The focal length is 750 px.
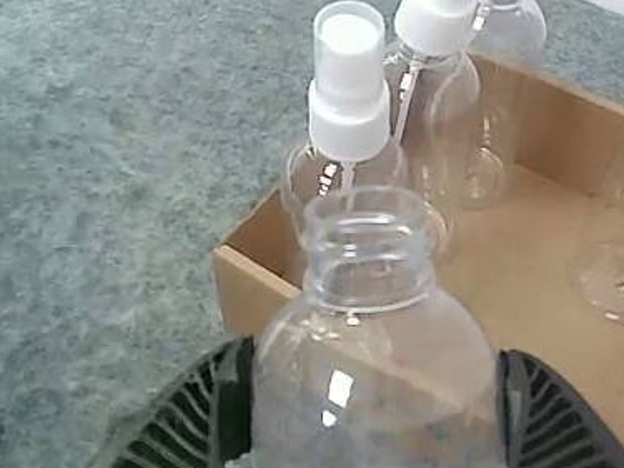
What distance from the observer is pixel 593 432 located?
0.10m

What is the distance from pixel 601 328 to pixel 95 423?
0.677 ft

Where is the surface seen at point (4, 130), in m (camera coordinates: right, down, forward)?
(-0.138, -0.047, 0.358)

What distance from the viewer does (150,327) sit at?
29.3cm

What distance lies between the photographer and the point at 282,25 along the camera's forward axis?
1.341 feet

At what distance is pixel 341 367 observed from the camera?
0.409ft

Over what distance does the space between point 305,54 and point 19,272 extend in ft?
0.58

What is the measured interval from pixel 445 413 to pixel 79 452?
0.18m

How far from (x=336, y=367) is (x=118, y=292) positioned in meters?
0.19

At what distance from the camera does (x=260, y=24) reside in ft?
1.34

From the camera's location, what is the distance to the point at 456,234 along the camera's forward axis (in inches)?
13.61

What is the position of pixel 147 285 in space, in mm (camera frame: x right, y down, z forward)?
(-64, 20, 303)

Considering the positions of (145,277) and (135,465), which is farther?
(145,277)

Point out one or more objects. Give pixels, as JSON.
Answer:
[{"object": "clear bottle", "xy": [375, 397]}]

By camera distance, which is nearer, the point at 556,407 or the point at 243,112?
the point at 556,407

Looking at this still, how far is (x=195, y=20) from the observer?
411 mm

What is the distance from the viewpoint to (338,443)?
12.5 centimetres

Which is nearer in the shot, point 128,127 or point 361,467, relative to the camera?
point 361,467
